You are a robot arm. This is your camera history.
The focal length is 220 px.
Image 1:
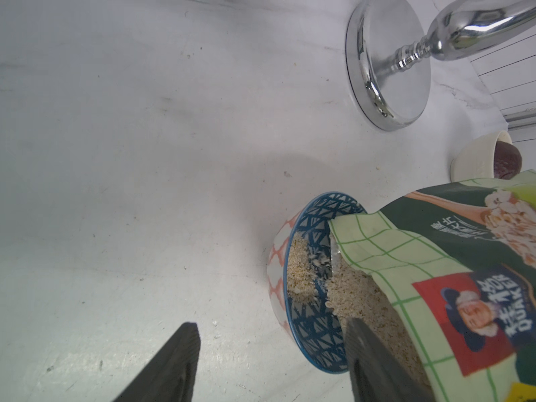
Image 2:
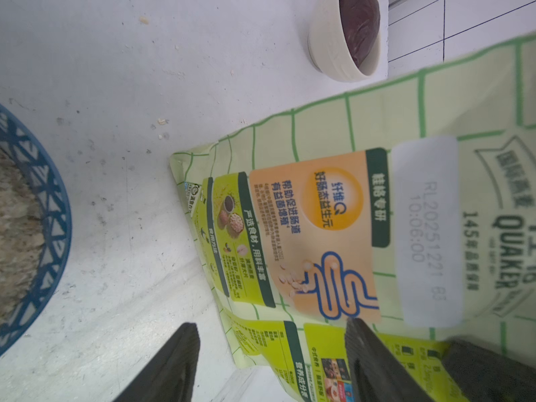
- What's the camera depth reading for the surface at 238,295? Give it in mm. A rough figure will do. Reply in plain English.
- The distance between the camera and the surface at 238,295 comes out to 146 millimeters.
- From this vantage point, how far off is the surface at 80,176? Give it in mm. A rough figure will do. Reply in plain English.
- The distance from the camera to the surface at 80,176 is 137 millimeters.
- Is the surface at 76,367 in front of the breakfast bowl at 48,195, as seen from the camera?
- no
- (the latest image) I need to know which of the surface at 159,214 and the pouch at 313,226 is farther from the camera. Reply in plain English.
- Depth comparison of the surface at 159,214 and the pouch at 313,226: the farther is the surface at 159,214.
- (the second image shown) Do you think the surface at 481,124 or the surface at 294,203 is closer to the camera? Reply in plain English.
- Of the two, the surface at 481,124 and the surface at 294,203, the one nearest the camera is the surface at 481,124.
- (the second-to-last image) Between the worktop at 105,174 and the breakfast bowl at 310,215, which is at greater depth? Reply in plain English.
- Given the worktop at 105,174 and the breakfast bowl at 310,215, the farther one from the lens is the breakfast bowl.
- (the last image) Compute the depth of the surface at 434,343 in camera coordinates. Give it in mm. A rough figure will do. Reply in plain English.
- The depth of the surface at 434,343 is 84 millimeters.
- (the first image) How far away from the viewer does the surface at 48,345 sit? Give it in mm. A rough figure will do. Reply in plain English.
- The distance between the lens and the surface at 48,345 is 123 millimeters.
